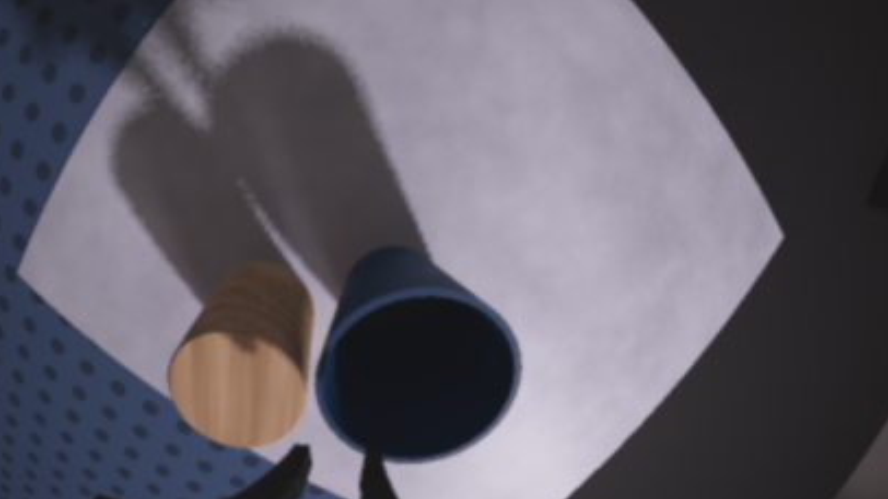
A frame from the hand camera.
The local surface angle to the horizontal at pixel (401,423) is 83 degrees.
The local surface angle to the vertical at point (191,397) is 90 degrees.
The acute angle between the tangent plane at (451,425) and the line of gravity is 7 degrees.
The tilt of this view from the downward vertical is 20 degrees.
